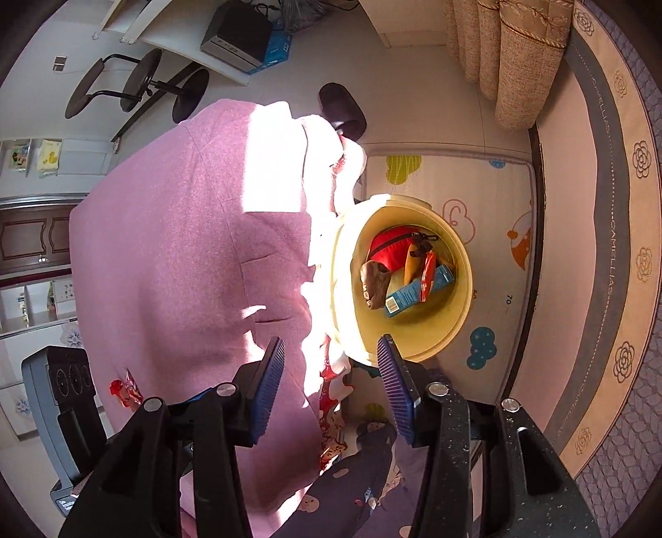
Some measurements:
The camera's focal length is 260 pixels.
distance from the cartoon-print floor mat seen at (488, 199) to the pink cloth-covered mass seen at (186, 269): 643 millimeters
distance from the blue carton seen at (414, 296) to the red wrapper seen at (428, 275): 56 millimeters
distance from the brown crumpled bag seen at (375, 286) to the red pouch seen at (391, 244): 107 millimeters
